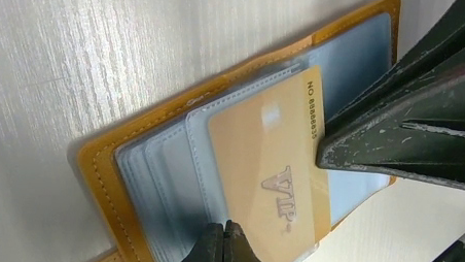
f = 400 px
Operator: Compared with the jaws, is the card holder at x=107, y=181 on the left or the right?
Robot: left
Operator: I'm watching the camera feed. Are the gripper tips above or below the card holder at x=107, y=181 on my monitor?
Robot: below
